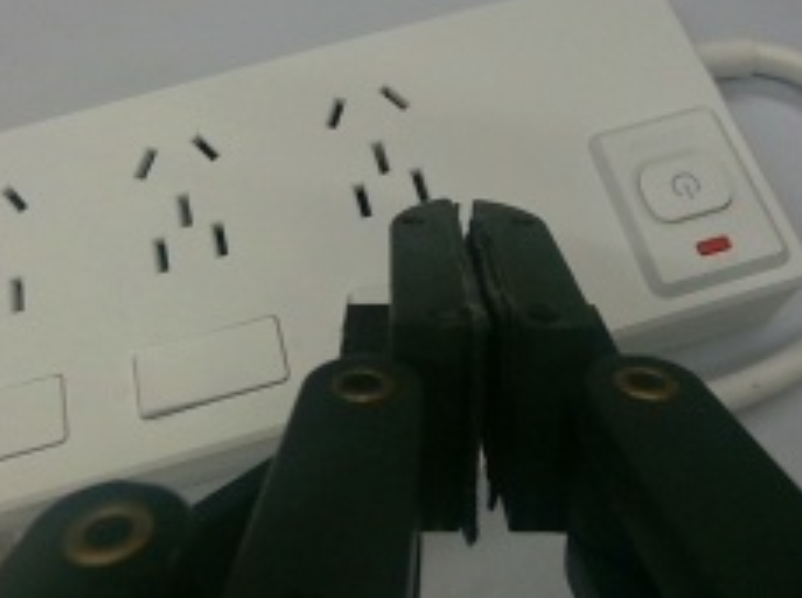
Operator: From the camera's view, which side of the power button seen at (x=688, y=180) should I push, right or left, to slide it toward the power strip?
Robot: right
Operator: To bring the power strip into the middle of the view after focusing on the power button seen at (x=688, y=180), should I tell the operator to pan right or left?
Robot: left
